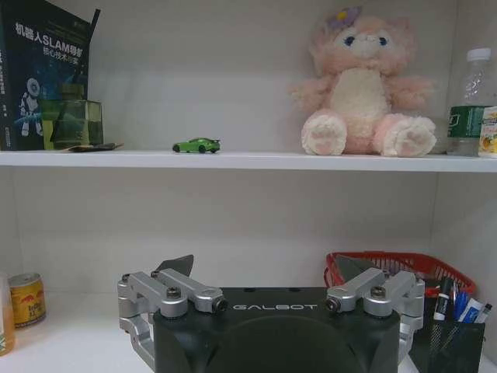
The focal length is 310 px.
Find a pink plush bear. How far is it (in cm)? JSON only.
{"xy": [365, 86], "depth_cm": 52.6}
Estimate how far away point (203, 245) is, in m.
0.707
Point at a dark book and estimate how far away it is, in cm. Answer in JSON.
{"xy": [43, 74], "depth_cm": 53.3}
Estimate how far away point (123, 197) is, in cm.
69.0
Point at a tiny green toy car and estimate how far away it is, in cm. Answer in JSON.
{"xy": [196, 144], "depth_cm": 48.9}
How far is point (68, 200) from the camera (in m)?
0.692
